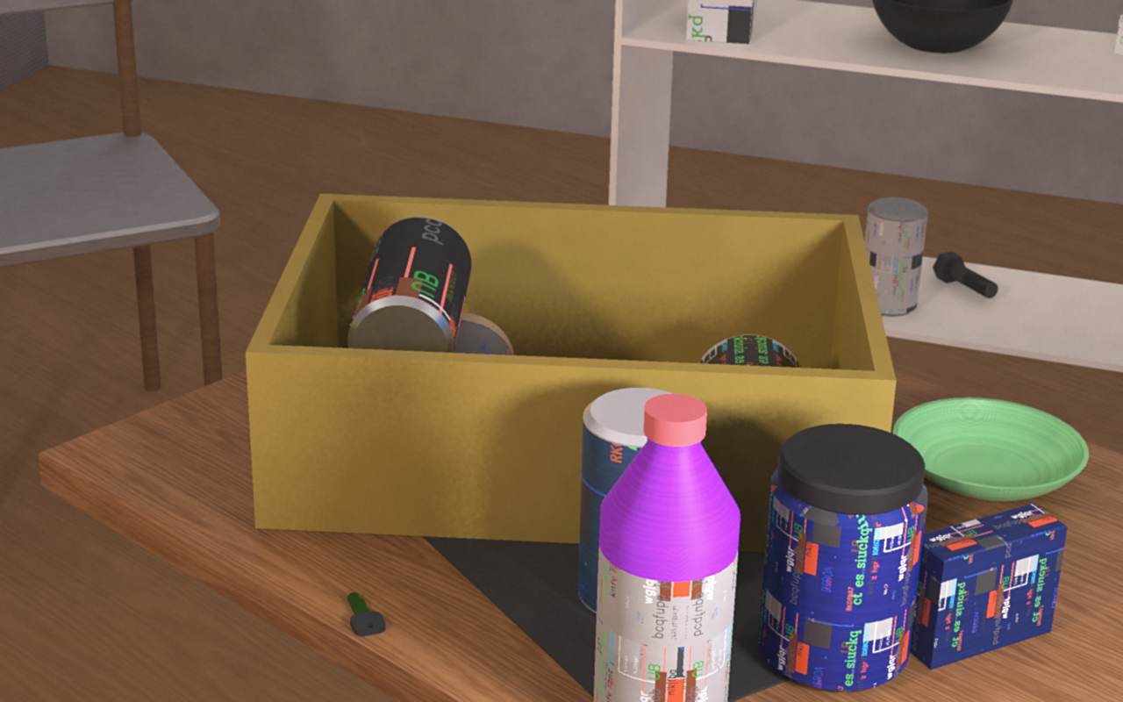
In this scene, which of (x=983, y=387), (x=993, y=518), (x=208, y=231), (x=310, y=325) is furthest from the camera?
(x=983, y=387)

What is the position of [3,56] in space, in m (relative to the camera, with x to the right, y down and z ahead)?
(-1.379, -0.728, 4.730)

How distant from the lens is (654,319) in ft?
4.50

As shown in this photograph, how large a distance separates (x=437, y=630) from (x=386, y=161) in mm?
3322

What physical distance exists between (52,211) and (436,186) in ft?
4.91

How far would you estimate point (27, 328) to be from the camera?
349.8cm

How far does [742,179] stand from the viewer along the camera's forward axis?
4.28m

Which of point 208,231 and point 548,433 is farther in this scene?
point 208,231

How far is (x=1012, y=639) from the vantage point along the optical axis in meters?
1.08

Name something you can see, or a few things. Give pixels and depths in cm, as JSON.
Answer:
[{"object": "bottle", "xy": [667, 567], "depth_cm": 91.7}, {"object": "key", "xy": [364, 618], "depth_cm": 108.5}]

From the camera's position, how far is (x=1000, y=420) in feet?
4.24

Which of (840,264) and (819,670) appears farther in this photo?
(840,264)

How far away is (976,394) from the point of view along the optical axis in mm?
3338

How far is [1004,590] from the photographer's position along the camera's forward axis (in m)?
1.06

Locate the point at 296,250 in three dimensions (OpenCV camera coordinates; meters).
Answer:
(-0.175, -0.066, 1.263)

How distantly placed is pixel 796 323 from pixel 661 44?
77.9cm

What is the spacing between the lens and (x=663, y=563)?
916 millimetres

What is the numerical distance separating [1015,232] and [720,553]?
323.8cm
